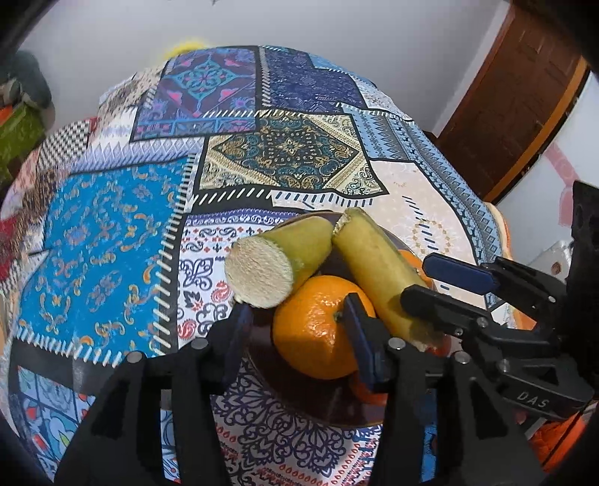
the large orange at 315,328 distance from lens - 4.6 inches
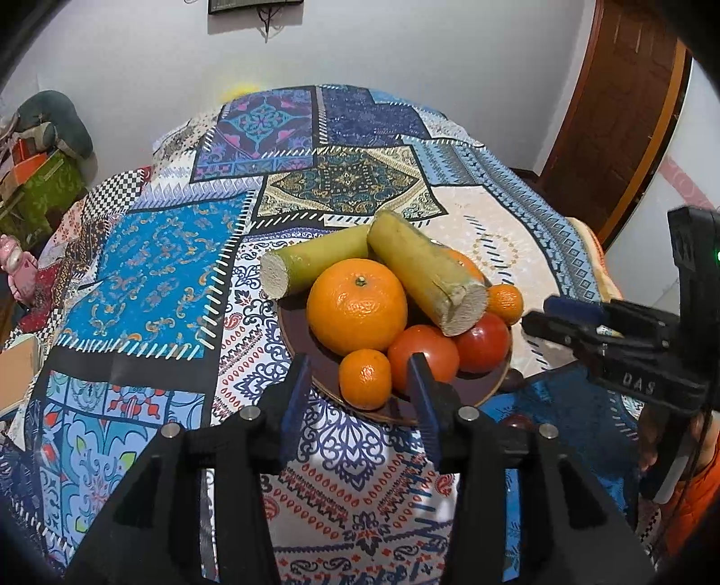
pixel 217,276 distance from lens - 8.6 inches
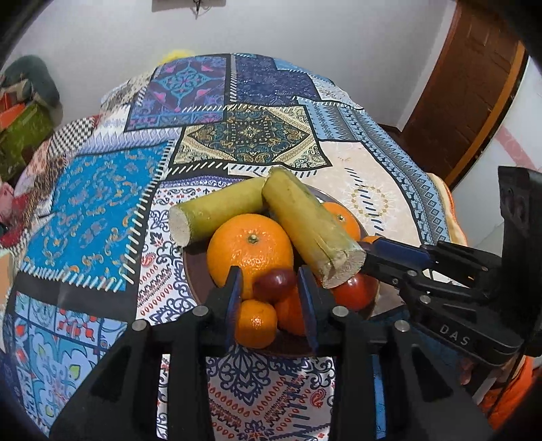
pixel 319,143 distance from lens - 13.5 inches
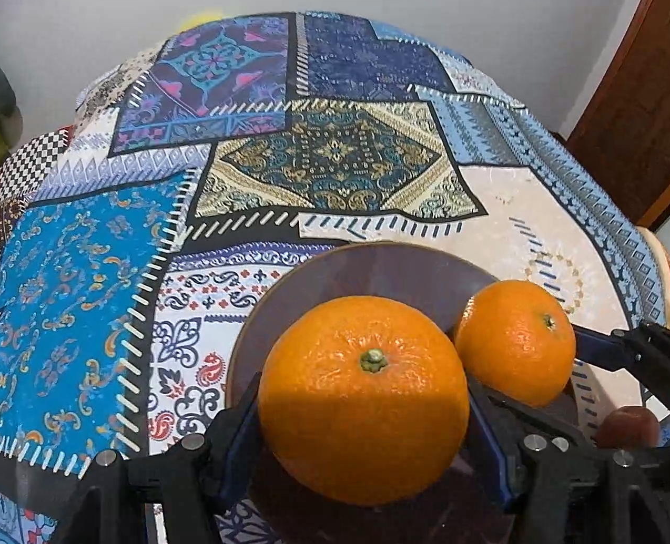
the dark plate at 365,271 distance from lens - 7.4 inches
